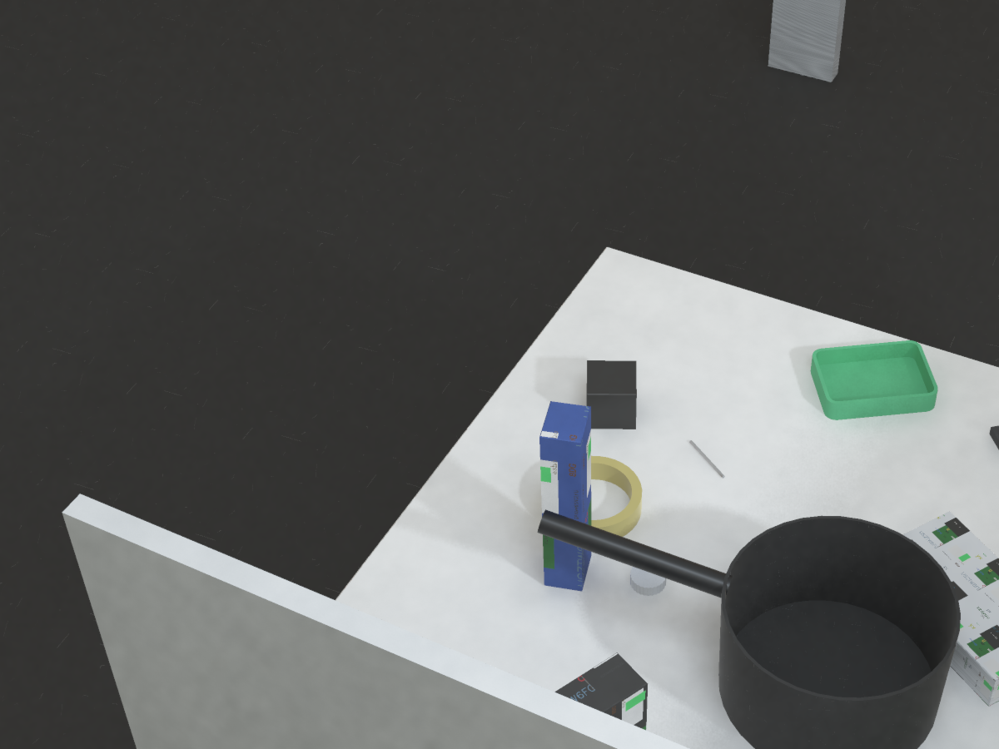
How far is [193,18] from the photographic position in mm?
3636

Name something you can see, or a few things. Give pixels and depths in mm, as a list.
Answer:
- box [566, 488]: 1546 mm
- pot [817, 629]: 1592 mm

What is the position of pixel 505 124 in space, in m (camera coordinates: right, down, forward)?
(0.012, -0.478, 3.317)

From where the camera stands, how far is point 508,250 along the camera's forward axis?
9.979 feet

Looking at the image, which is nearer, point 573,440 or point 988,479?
point 573,440

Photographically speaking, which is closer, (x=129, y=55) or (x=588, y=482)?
(x=588, y=482)

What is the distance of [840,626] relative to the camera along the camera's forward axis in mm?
1594

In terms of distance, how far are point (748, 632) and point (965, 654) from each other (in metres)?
0.192

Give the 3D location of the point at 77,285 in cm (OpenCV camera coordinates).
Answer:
(-73.5, -15.6, 301.9)

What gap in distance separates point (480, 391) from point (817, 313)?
0.957 m

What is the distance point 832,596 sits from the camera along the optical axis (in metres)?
1.611

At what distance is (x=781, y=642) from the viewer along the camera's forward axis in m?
1.584

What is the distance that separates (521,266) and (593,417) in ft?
4.094

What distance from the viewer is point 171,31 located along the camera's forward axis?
141.90 inches

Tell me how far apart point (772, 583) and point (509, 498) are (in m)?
0.288

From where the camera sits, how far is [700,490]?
5.670ft

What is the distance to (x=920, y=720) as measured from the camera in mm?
1460

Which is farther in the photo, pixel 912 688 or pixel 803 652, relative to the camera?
pixel 803 652
